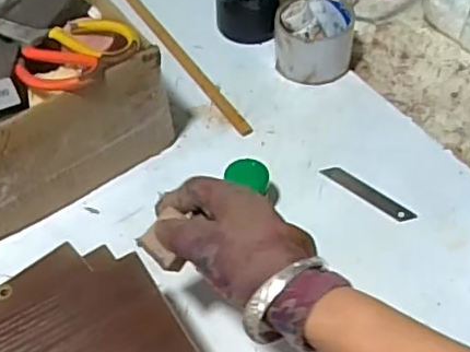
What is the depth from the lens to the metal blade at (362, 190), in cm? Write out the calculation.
Opposite edges: (326, 168), (411, 220)
Actual span across the view ≈ 9.4 cm
Span in pixels = √((411 − 326)² + (220 − 168)²) = 100 px
Focal length ≈ 630 px
Depth = focal length × actual span / span in pixels = 630 × 9.4 / 100 = 59.2 cm
